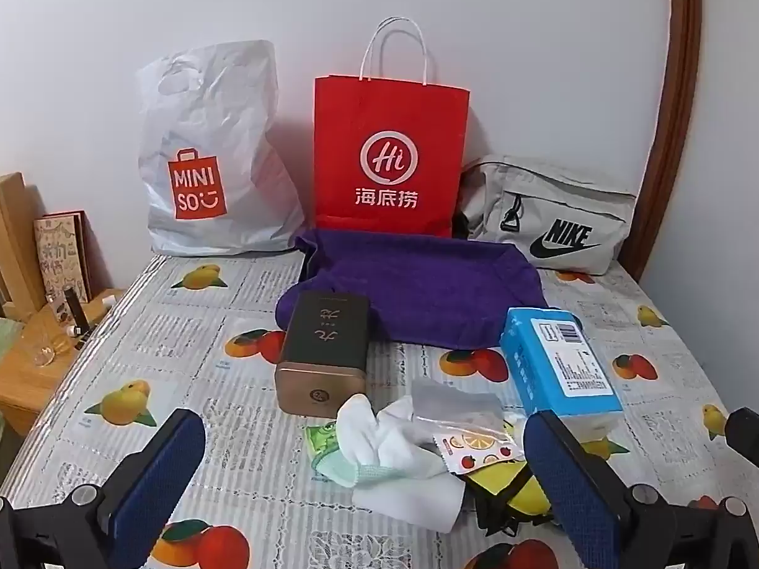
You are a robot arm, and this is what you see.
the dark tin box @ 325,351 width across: 7.5cm
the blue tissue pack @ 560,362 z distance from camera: 34.6cm
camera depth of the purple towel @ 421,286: 53.5cm
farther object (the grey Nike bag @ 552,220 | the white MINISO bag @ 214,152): The grey Nike bag
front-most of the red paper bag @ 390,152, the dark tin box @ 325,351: The dark tin box
